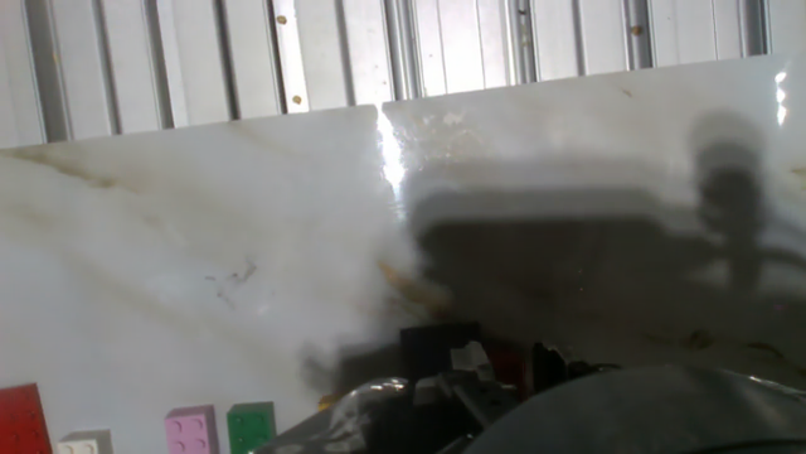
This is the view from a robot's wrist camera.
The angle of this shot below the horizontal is 86°.
